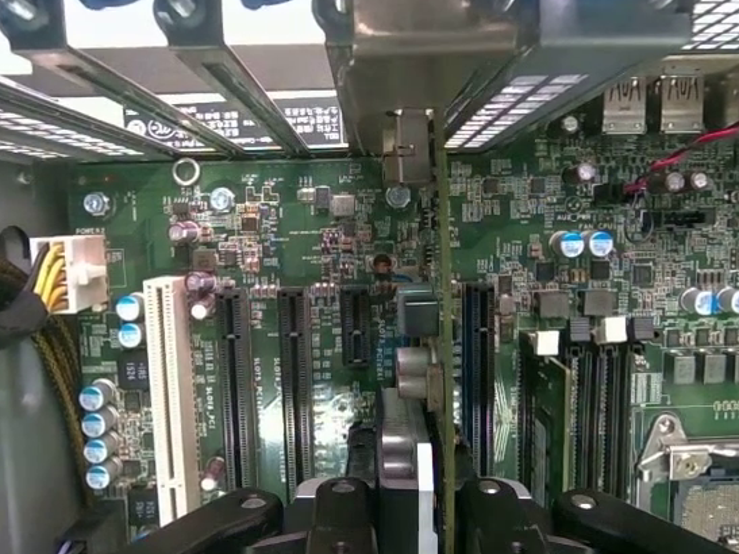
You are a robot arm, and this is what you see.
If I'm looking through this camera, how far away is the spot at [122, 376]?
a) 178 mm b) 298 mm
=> a) 178 mm
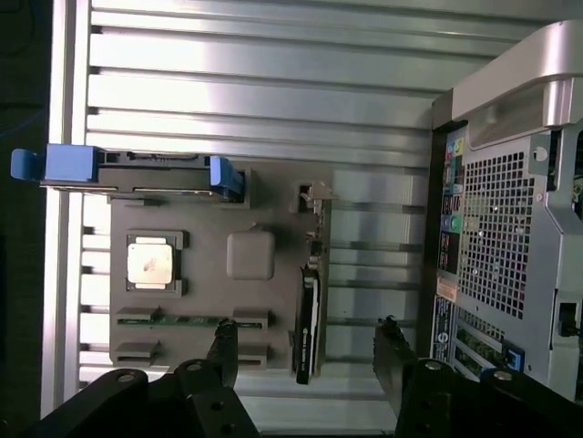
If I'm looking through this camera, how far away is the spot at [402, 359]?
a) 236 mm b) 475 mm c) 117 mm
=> c) 117 mm
